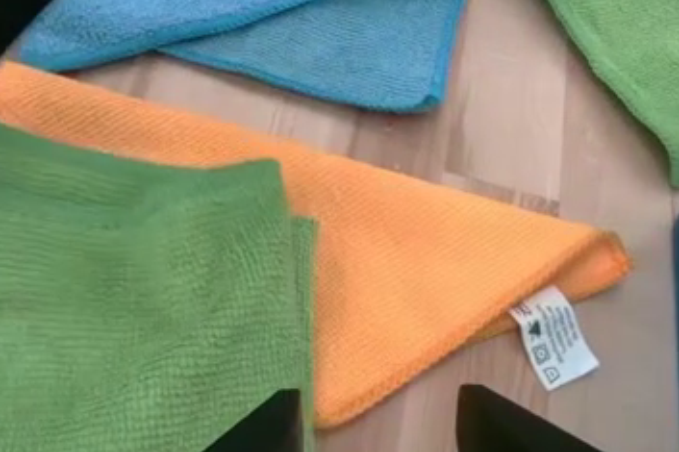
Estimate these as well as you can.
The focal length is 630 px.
The depth of the white care label at pixel <558, 354> is 19.6cm.
Of the pair the blue towel at pixel <354, 49> and the orange towel at pixel <435, 254>, the one farther out is the blue towel.
The distance between the lens and the green towel at pixel <2, 316> is 14.8cm.
The white care label at pixel <558, 354> lies at a distance from the blue towel at pixel <354, 49> of about 13.8cm.
